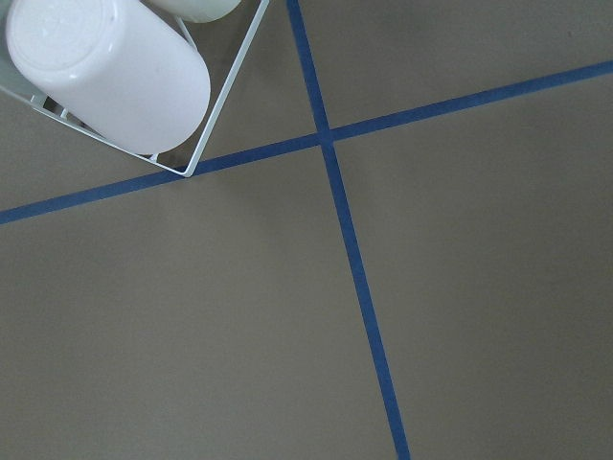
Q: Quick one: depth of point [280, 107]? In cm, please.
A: 35.1 cm
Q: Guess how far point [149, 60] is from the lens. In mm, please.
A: 213 mm
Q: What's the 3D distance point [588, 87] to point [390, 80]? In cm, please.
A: 15.4 cm
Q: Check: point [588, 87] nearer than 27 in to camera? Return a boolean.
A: true
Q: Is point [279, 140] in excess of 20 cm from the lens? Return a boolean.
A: true
